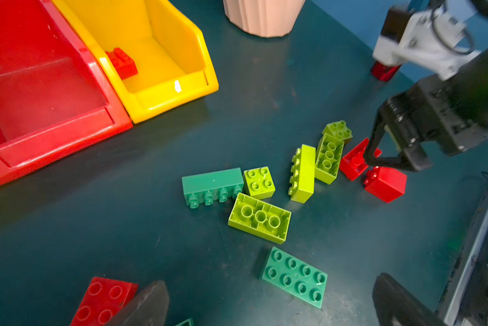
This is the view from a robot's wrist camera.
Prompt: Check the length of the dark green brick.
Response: approx. 6.4 cm

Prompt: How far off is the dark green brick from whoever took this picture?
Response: approx. 20.4 cm

